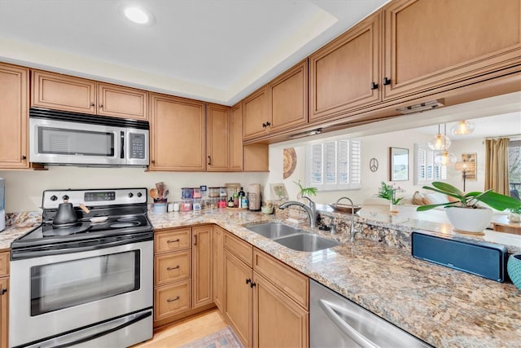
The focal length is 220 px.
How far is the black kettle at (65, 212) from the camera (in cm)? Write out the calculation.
Endpoints: (65, 194), (65, 226)
True size: about 26.4 cm
Size in pixels = 226 - 194 = 32 px
Distance from the camera = focal length * true size / size in pixels = 220 * 26.4 / 32 = 181.5 cm
